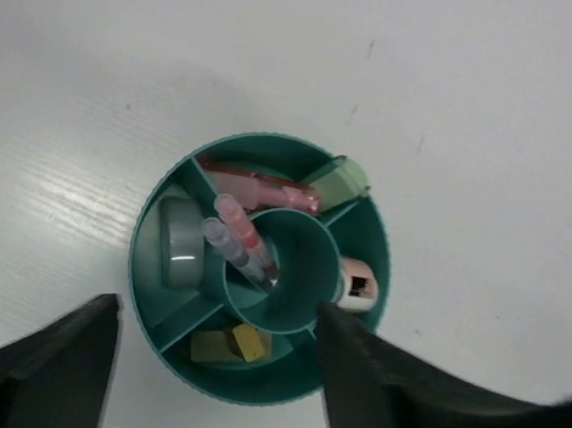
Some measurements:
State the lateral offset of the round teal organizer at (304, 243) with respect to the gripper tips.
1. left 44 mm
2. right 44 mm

2. right 44 mm

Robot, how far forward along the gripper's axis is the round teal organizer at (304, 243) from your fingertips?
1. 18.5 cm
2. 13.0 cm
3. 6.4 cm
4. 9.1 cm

4. 9.1 cm

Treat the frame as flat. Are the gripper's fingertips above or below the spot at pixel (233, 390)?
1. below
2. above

2. above

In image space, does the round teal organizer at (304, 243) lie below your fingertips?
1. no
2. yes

1. no

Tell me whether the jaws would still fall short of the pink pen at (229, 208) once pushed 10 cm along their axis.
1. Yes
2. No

2. No

